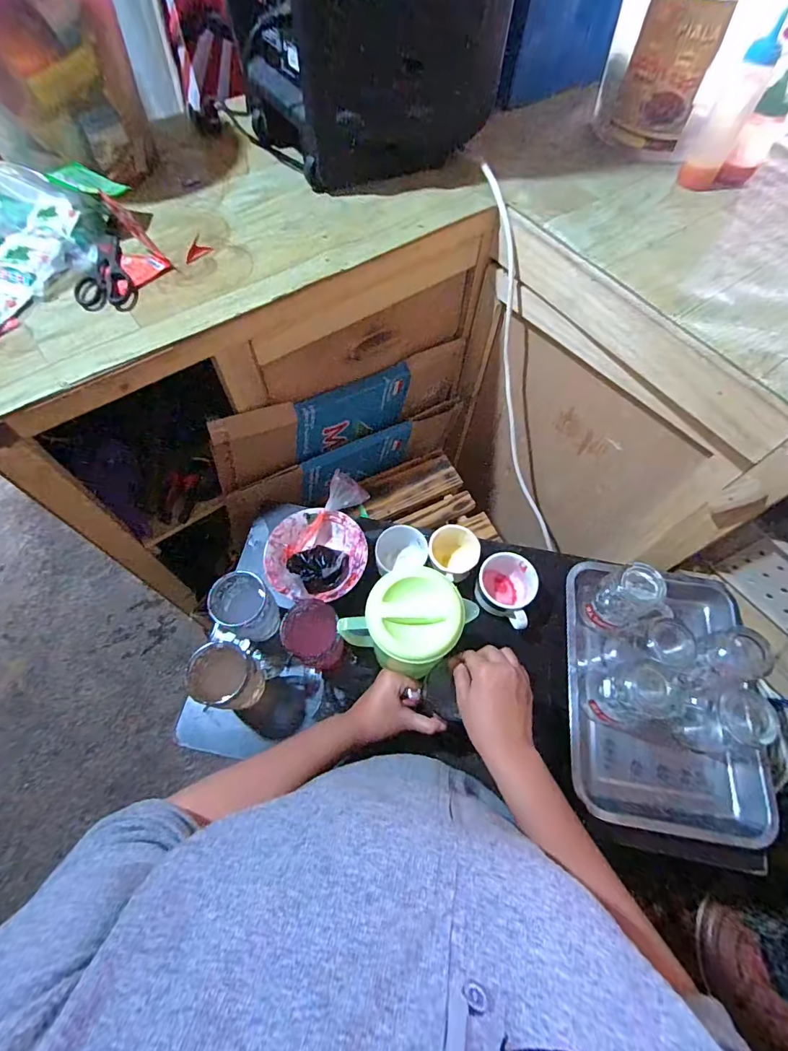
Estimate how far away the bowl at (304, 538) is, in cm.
70.4
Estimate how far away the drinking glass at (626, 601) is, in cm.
65.4
